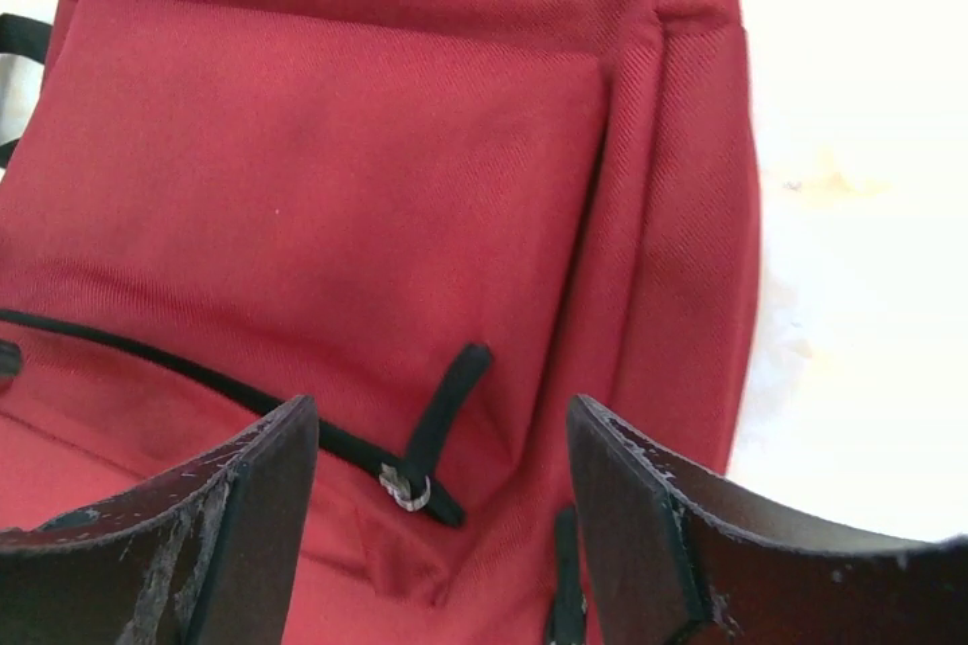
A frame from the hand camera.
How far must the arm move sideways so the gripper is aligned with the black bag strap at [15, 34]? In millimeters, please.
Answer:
267 mm to the left
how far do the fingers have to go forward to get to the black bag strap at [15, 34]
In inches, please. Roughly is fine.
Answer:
11 in
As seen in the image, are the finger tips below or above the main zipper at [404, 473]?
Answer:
above
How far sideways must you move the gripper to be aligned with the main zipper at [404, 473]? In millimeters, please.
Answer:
12 mm to the left
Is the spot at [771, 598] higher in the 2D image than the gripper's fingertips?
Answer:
no
